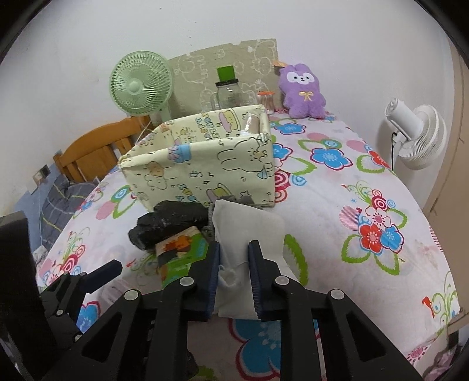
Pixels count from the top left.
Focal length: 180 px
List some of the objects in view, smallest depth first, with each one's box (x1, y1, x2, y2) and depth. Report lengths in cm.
1. yellow fabric storage bin: [119, 105, 275, 211]; 18.7 cm
2. green fan: [109, 51, 174, 121]; 37.7 cm
3. purple plush toy: [279, 64, 326, 119]; 44.4 cm
4. small jar: [215, 78, 243, 109]; 47.1 cm
5. small jar: [256, 91, 275, 115]; 51.3 cm
6. wooden chair: [53, 116, 150, 183]; 78.8 cm

